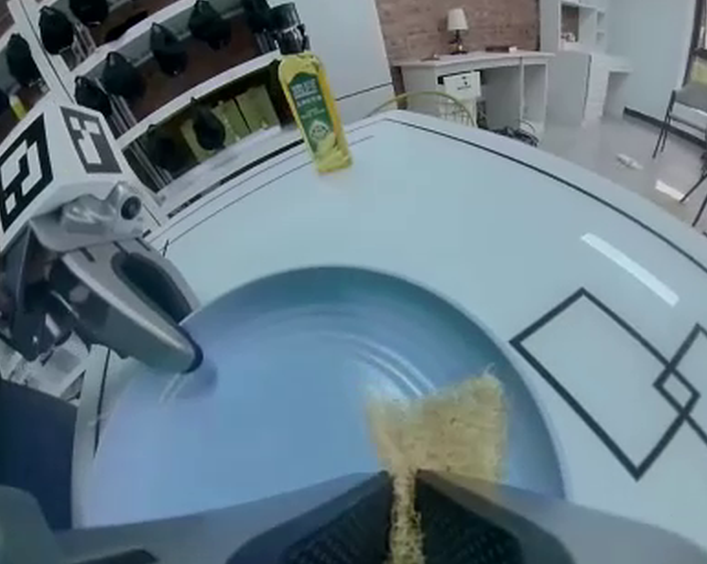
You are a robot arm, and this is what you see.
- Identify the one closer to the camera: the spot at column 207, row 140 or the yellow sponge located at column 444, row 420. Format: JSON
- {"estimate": "yellow sponge located at column 444, row 420"}
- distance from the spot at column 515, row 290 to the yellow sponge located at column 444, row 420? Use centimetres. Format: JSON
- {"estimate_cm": 10.2}
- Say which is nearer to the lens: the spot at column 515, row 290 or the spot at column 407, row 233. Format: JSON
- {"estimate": "spot at column 515, row 290"}
